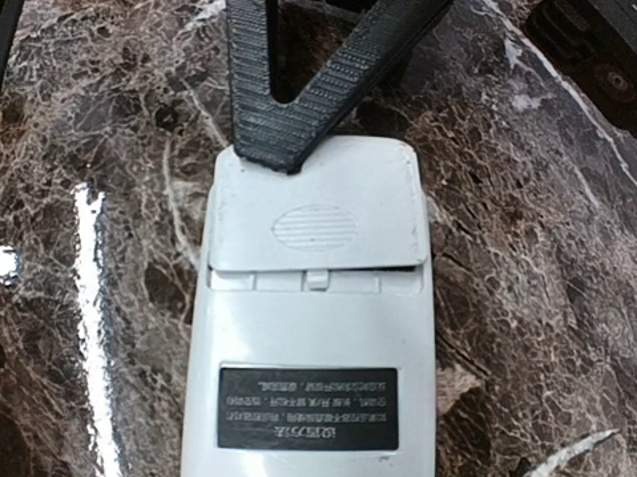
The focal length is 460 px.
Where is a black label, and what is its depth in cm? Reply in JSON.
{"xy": [294, 409], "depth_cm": 8.9}
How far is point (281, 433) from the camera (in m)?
0.087
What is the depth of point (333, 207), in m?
0.102
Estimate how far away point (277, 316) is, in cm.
9.5
